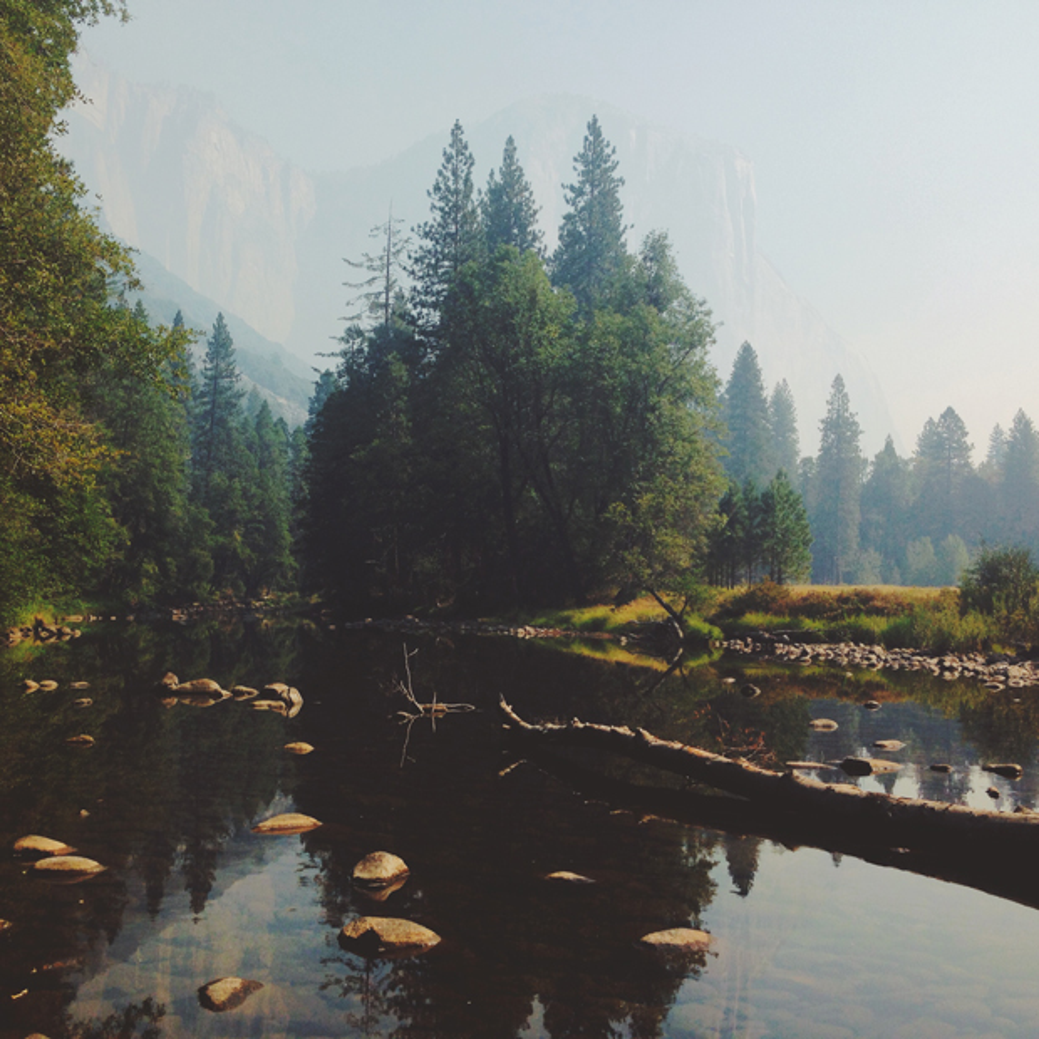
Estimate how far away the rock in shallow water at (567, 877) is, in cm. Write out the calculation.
Edge pixels: (546, 874), (594, 881)
Physical size: about 37.8 cm
Size in pixels = sqrt((594 - 546)^2 + (881 - 874)^2) = 49 px
Focal length: about 770 px
Depth = focal length * physical size / size in pixels = 770 * 37.8 / 49 = 594.0 cm
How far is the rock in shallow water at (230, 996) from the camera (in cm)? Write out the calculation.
Edge pixels: (198, 998), (262, 986)
Physical size: about 37.1 cm
Size in pixels = sqrt((262 - 198)^2 + (998 - 986)^2) = 65 px
Depth = focal length * physical size / size in pixels = 770 * 37.1 / 65 = 439.5 cm
